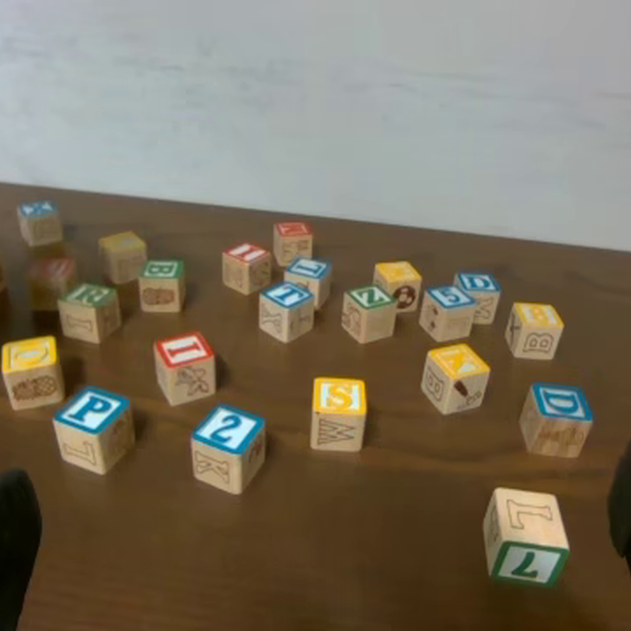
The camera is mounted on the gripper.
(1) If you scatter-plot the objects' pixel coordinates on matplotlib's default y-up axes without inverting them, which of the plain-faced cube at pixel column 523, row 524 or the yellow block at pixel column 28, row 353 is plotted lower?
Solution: the yellow block
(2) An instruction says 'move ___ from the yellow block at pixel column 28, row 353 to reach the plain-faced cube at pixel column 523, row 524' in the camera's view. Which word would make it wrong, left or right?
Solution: left
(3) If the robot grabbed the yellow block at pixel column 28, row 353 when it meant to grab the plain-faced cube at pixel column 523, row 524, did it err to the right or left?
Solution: left
